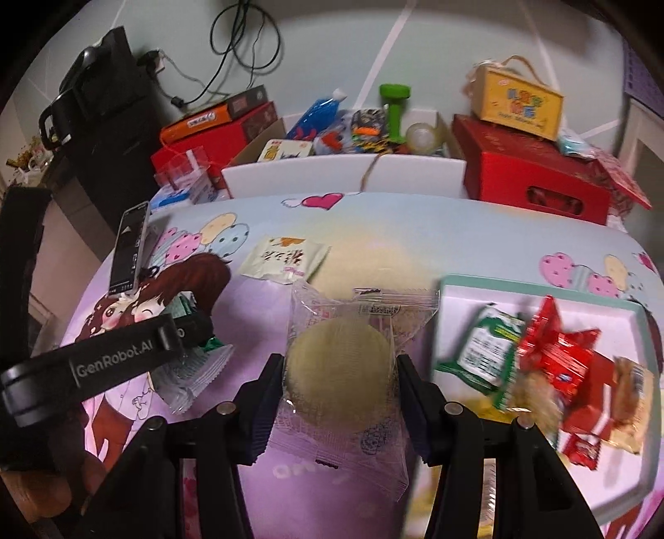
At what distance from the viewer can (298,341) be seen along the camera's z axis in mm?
118

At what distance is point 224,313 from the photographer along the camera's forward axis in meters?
0.251

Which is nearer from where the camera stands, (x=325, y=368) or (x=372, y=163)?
(x=325, y=368)

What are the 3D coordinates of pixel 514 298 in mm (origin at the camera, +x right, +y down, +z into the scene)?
(172, 6, 203)

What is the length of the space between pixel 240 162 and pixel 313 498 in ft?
1.768

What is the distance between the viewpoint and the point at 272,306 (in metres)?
0.249

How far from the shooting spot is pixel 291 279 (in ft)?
0.815

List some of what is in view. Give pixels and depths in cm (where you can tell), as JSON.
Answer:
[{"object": "clear-wrapped cake", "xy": [338, 373]}, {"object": "green-and-white pack", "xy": [484, 357], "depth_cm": 16.5}, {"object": "tray", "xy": [538, 290], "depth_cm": 19.0}, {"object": "red pack", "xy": [556, 348]}]

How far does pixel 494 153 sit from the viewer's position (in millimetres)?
313

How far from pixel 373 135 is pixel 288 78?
29.2 cm

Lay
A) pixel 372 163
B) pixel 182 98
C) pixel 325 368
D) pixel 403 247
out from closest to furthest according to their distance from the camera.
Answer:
pixel 325 368 < pixel 403 247 < pixel 372 163 < pixel 182 98

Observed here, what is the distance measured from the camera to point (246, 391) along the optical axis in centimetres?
8.6

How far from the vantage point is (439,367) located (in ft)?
0.592

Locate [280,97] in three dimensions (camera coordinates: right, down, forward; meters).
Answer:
(-0.151, -0.525, 0.526)

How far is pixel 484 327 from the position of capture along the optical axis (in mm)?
177

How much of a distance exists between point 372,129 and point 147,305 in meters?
0.540

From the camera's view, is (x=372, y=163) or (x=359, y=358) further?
(x=372, y=163)

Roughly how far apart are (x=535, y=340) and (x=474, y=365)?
0.060 meters
